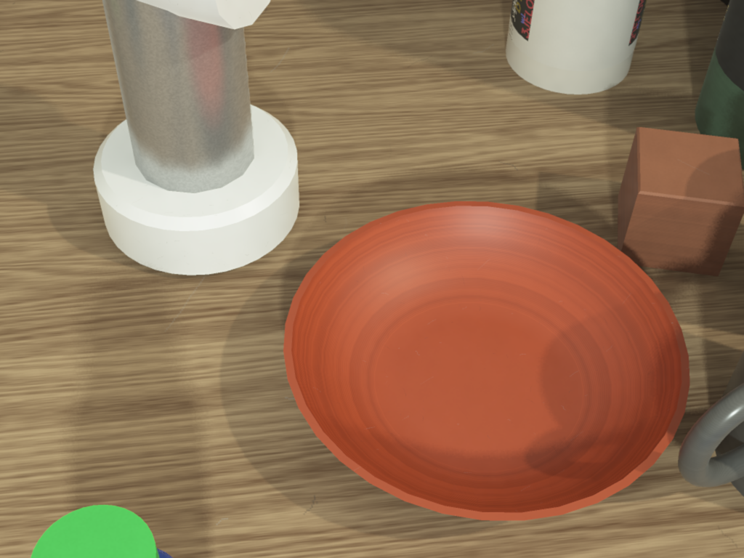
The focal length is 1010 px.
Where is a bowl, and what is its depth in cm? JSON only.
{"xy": [486, 360], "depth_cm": 41.0}
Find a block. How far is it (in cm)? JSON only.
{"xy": [680, 200], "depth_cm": 42.0}
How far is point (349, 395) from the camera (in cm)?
39.1
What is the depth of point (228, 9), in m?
0.35
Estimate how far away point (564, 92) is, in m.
0.54
